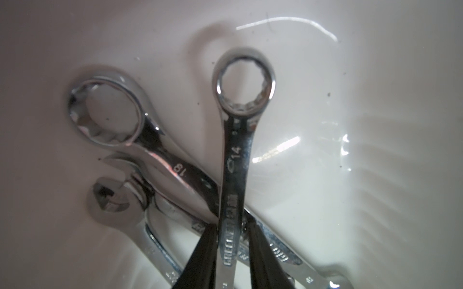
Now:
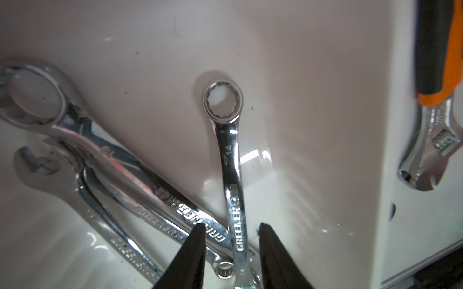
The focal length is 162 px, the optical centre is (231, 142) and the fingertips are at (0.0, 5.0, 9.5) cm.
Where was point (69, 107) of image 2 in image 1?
[145, 122]
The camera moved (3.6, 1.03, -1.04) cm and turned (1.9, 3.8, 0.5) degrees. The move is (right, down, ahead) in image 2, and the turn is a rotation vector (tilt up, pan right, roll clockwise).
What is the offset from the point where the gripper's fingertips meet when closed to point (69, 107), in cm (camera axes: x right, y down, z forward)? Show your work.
Same point in image 1: (145, 122)
Lens distortion: small
Corrected for the turn = (145, 122) rotated by (-1.9, -3.8, -0.5) degrees = (131, 128)
Parallax in x = 131 - 69 = 62 px
Pixels from centre = 131 - 231 = -100 px
Depth = (focal length × move right - pixels from centre × move ahead) / parallax = (162 × 3.6 - (-100) × (-1.04)) / 62 = (583.2 - 104) / 62 = 479.2 / 62 = 7.7 cm
Right of the camera = (x - centre x) × depth / focal length = (69 - 231) × 7.7 / 162 = -7.7 cm
Down from the camera = (y - centre y) × depth / focal length = (107 - 142) × 7.7 / 162 = -1.7 cm
From the fingertips = (right, down, depth) - fingertips = (-7.7, -1.7, 7.7) - (0.0, 5.0, 9.5) = (-7.7, -6.7, -1.8) cm
Between the fingers? no
